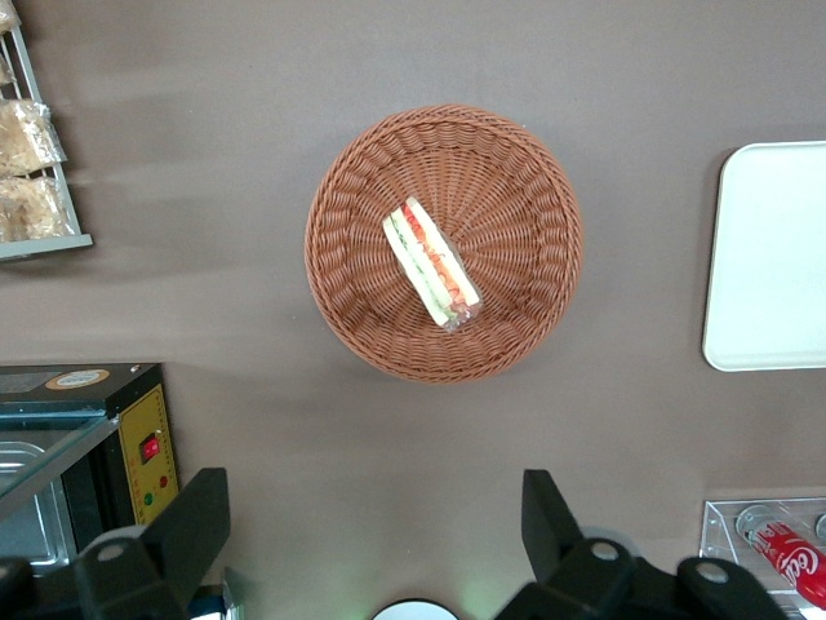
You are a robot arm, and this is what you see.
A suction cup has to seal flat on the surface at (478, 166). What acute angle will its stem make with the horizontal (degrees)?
89 deg
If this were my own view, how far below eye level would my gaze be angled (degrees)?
77 deg
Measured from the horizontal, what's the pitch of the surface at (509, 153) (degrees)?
63 deg
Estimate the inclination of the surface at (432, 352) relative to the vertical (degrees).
42 deg
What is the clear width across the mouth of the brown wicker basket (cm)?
27 centimetres
